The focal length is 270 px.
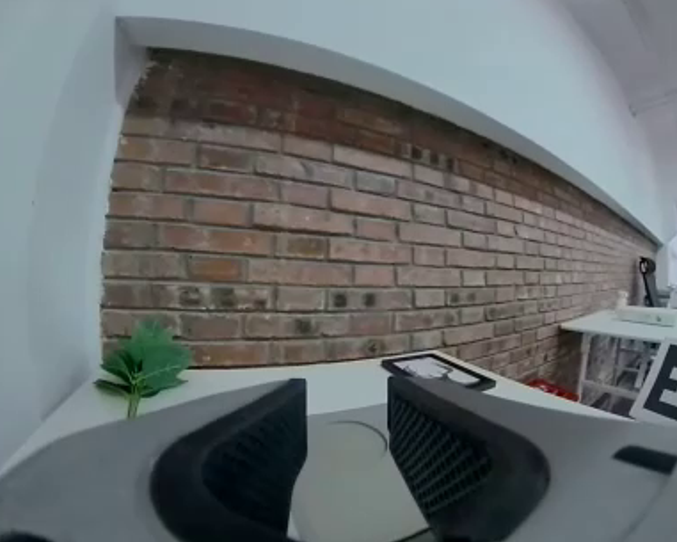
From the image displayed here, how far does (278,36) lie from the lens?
39.8 cm

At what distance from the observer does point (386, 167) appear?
2.175 feet

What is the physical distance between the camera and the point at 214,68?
1.598ft

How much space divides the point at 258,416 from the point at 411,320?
0.668 metres

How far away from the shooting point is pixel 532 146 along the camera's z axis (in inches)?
29.13

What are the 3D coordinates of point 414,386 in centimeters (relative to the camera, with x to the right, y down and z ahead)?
(2.7, 4.1, 9.0)

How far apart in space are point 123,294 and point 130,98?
1.363ft

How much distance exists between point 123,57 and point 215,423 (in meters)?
0.683

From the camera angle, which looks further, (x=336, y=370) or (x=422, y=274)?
(x=422, y=274)

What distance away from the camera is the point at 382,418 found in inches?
11.80

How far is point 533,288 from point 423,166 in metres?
0.697

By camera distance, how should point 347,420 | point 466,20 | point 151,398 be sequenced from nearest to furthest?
point 347,420, point 151,398, point 466,20

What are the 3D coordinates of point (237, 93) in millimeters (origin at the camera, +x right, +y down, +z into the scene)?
(-234, -400, 513)

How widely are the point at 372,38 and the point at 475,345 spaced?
0.907m

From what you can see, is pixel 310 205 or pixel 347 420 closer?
pixel 347 420

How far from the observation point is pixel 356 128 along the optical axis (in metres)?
0.627

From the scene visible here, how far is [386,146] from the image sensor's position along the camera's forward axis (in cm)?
66.2

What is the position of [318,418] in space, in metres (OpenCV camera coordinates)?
(-0.023, 0.173, 0.295)

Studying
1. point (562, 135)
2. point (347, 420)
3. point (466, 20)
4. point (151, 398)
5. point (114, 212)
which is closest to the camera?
point (347, 420)

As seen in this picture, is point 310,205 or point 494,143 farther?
point 494,143

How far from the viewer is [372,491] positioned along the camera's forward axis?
18.5cm

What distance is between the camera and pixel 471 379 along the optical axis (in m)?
0.491

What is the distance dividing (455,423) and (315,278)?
0.540m
